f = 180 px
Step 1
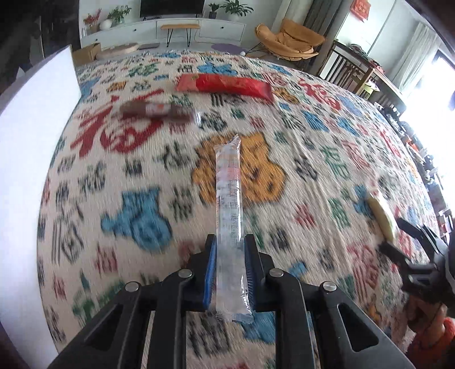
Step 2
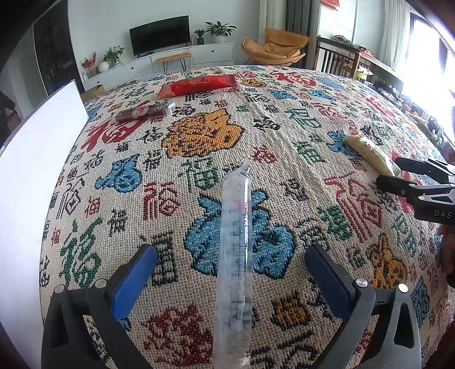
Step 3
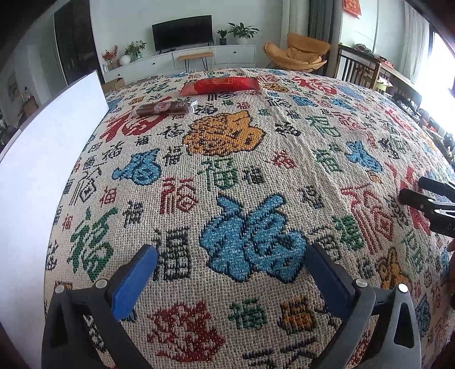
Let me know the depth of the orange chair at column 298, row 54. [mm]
~1427 millimeters

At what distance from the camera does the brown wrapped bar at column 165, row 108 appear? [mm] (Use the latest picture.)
~216 millimeters

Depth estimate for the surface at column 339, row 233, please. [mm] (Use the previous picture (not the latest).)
~113 millimeters

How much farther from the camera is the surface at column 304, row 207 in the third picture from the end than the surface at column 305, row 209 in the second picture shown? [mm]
30 millimeters

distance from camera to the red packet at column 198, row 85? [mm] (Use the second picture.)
~243 millimeters

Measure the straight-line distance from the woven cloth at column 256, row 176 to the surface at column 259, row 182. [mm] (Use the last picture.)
~7 millimeters

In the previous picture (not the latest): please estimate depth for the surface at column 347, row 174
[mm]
~148 millimeters

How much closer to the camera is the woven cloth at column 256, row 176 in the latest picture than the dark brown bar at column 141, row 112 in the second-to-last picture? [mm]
55 millimeters

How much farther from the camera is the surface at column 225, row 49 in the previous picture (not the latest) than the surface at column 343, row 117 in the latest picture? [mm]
1625 millimeters

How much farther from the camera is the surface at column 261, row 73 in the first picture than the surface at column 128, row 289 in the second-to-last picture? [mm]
219 millimeters

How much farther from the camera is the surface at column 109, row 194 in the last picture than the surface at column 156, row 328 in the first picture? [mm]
99 millimeters

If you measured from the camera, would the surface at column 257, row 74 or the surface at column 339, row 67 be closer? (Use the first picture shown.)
The surface at column 257, row 74

